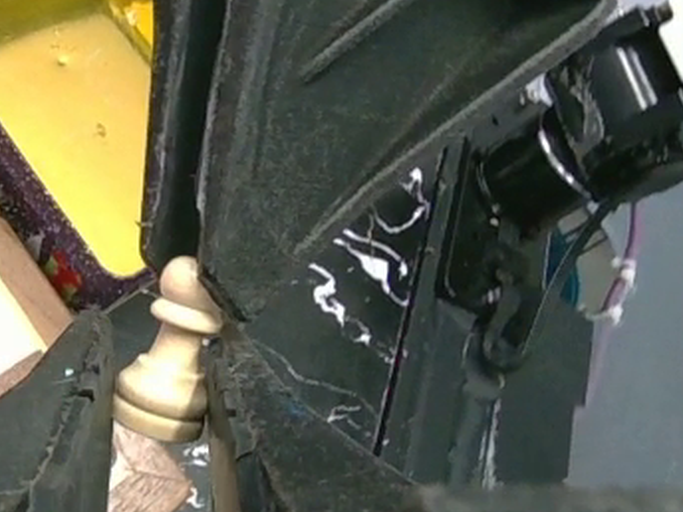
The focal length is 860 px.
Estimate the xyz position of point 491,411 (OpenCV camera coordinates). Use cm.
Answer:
(8.0, 8.6, 50.3)

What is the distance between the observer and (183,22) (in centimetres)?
13.3

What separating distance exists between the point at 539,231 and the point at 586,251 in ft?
0.204

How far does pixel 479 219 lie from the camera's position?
0.550 m

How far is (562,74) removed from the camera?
49.4 centimetres

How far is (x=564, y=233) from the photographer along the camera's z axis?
579 millimetres

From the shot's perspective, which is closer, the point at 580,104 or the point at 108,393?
the point at 108,393

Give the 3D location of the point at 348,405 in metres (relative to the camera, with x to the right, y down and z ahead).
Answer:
(0.001, 0.076, 0.448)

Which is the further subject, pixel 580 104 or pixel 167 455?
pixel 580 104

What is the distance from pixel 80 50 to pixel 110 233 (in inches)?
4.21

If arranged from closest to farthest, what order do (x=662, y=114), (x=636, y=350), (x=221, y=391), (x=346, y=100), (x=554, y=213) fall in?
(x=221, y=391) < (x=346, y=100) < (x=662, y=114) < (x=554, y=213) < (x=636, y=350)

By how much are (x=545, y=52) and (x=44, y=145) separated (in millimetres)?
309

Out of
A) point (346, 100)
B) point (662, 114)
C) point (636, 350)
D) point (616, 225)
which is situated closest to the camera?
point (346, 100)

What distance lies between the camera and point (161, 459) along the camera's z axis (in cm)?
34.9

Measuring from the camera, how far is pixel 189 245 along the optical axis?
0.136m

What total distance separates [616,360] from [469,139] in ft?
0.546

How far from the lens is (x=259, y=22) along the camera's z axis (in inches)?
4.63

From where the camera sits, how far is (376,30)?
0.436 ft

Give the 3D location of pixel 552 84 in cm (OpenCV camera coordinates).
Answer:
(11.3, -9.5, 50.0)

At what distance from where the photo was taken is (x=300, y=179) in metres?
0.129

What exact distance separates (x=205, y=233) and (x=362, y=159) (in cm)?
2.8

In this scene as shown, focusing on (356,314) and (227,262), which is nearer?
(227,262)

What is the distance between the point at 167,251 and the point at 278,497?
0.069 m
